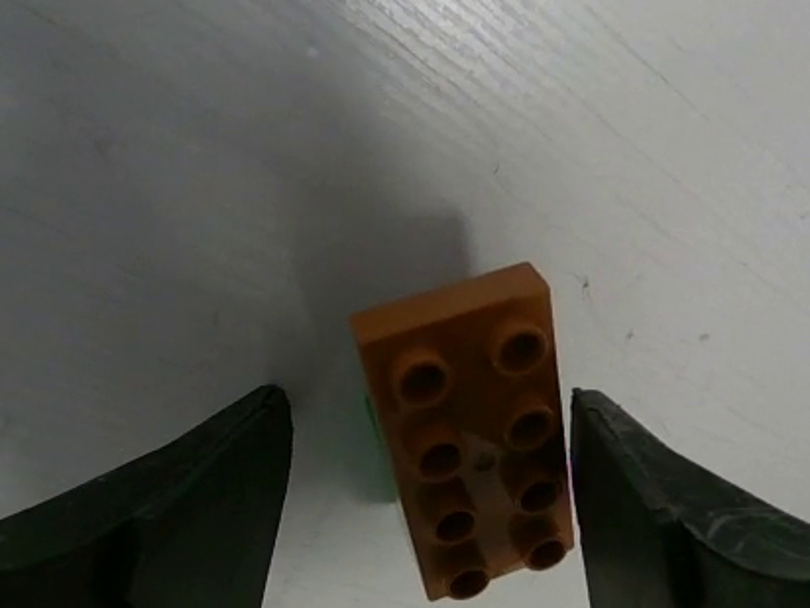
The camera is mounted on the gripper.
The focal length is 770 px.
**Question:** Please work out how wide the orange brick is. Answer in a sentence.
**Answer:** I'd estimate 0.03 m.

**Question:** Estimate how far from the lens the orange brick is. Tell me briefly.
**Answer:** 0.12 m or so.

